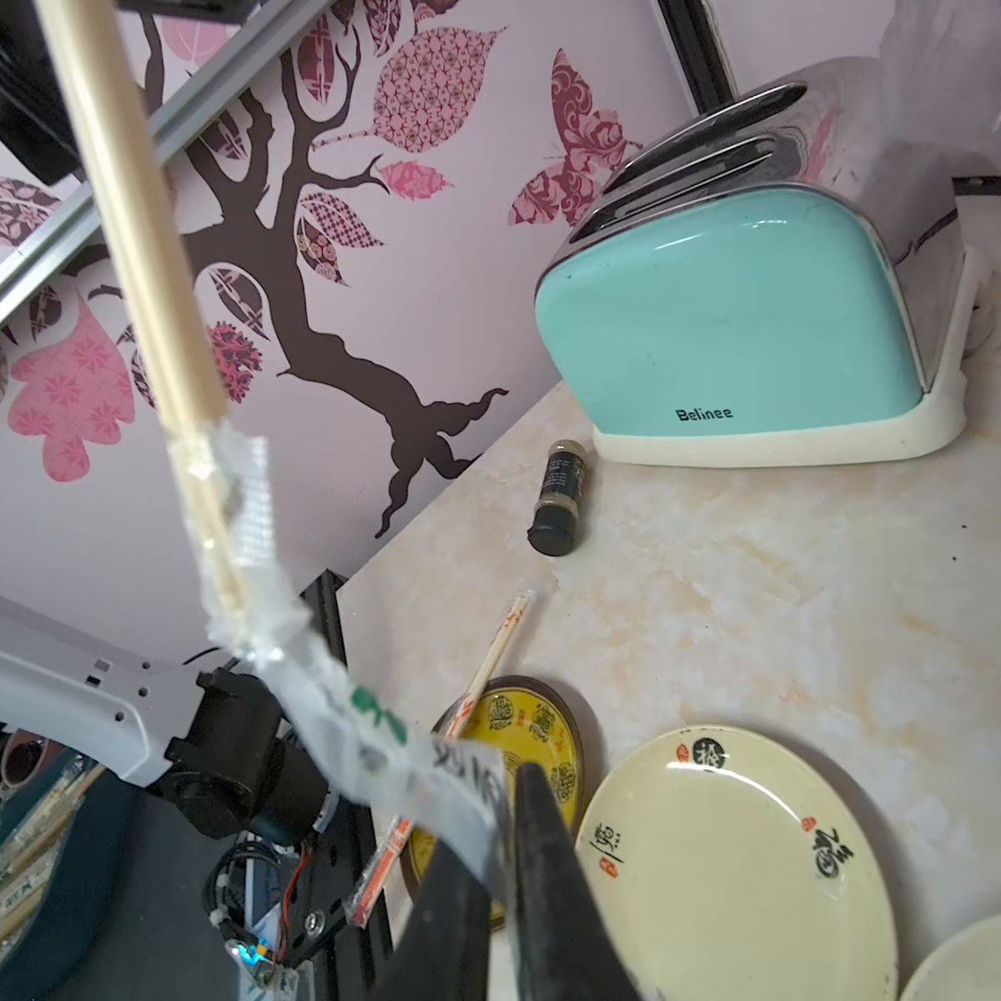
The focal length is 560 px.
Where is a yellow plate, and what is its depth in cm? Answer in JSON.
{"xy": [523, 721], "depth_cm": 41.3}
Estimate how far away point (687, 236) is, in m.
0.333
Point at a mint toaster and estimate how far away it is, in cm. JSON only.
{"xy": [757, 289], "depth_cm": 32.8}
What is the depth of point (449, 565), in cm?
60.0
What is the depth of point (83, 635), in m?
0.370
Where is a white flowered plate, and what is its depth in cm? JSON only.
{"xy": [723, 852], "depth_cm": 29.0}
